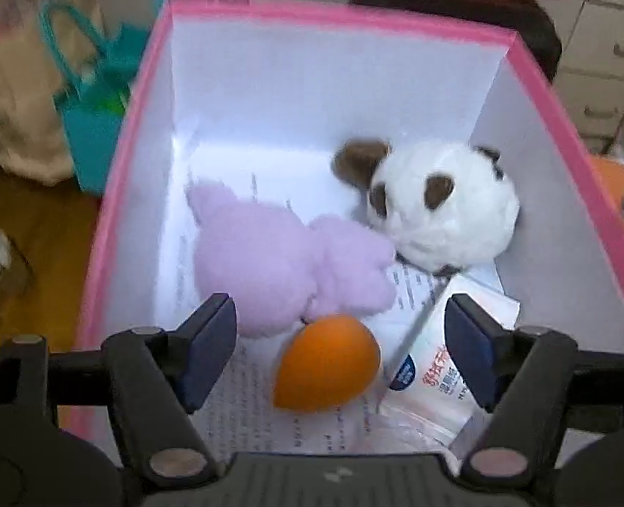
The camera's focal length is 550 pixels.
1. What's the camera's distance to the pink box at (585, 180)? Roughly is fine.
Around 22 centimetres.
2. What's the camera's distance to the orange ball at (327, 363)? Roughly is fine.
Around 24 centimetres.
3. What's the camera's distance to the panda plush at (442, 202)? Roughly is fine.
Around 26 centimetres.
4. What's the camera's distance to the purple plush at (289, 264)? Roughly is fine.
Around 26 centimetres.
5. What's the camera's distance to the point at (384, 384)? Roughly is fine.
Around 26 centimetres.
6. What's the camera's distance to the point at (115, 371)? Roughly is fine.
Around 9 centimetres.
